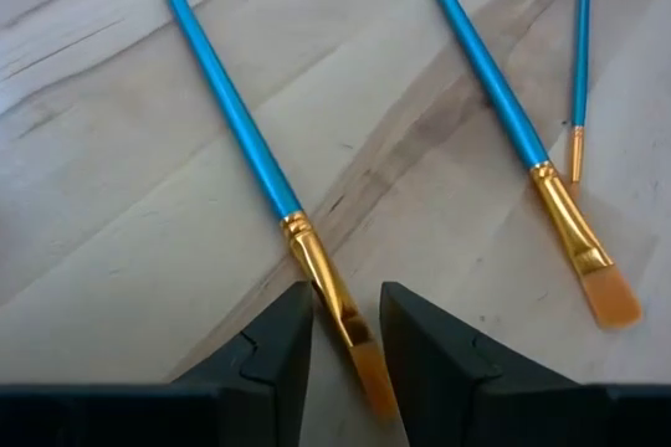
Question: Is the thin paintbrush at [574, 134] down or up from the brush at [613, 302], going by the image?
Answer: up

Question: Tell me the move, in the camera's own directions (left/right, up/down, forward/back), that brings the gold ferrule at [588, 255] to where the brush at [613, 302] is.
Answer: right by 4 millimetres, down by 11 millimetres and back by 4 millimetres

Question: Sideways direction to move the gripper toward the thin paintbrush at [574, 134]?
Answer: right

